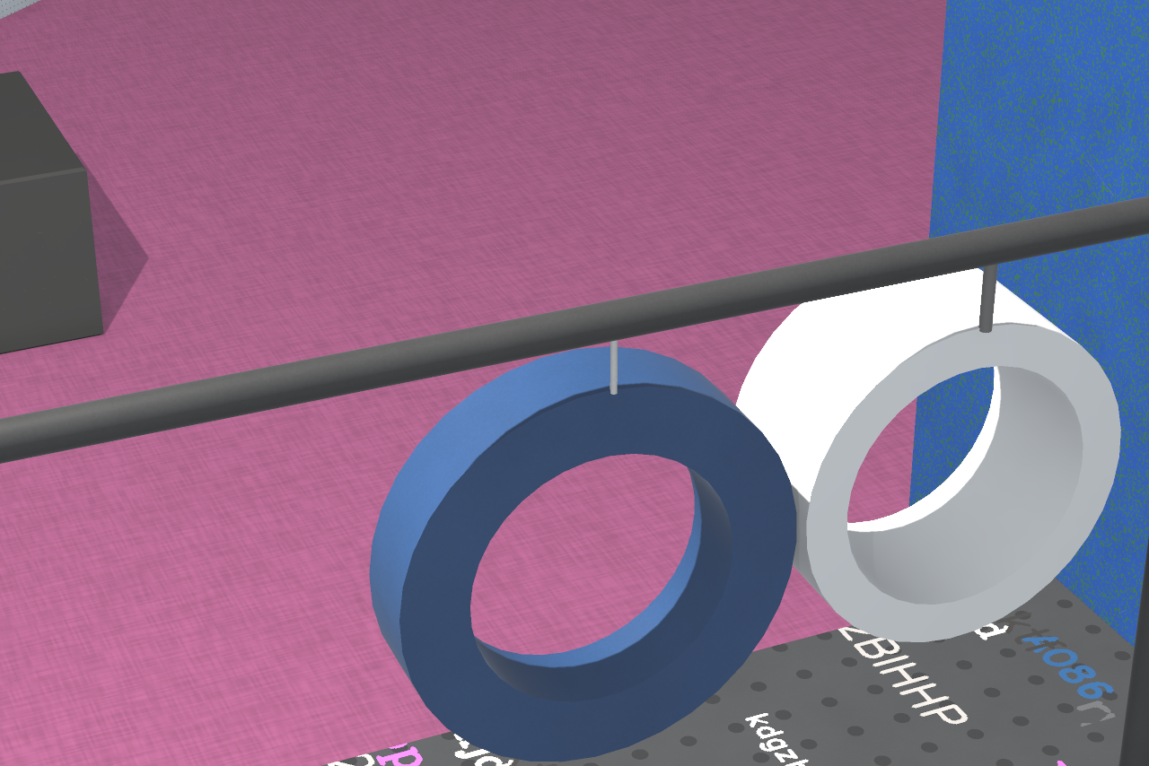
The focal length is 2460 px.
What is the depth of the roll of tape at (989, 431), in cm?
71.5
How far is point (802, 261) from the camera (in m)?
3.533
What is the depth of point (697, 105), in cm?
405.0
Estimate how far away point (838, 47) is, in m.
4.283
